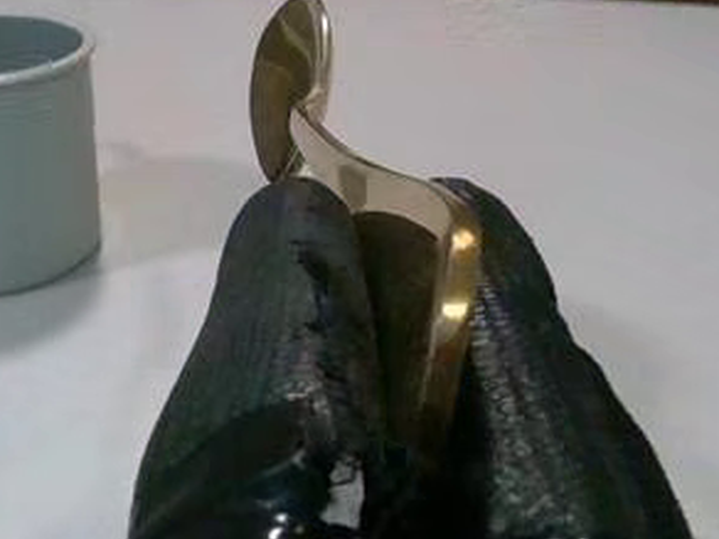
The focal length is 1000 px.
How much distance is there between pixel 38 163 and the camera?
1.055ft

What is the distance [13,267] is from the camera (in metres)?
0.333

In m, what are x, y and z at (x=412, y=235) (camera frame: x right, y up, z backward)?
(0.004, 0.003, -0.078)

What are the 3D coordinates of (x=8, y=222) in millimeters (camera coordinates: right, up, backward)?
(-117, 15, -324)

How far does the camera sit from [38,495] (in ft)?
0.849

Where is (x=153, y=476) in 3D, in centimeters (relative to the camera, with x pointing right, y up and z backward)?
(-1.3, -1.3, -6.3)

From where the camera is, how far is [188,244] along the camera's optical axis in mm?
372

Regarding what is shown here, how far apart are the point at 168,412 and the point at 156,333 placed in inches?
10.32

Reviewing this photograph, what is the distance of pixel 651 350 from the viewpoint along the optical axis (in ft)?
1.066

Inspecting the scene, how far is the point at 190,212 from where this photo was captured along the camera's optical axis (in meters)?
0.395

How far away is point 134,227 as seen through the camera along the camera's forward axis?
15.01 inches

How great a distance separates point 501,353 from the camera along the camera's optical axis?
6.9 cm

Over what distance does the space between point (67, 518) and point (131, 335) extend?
8.0cm

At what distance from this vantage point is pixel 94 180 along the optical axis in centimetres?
35.5
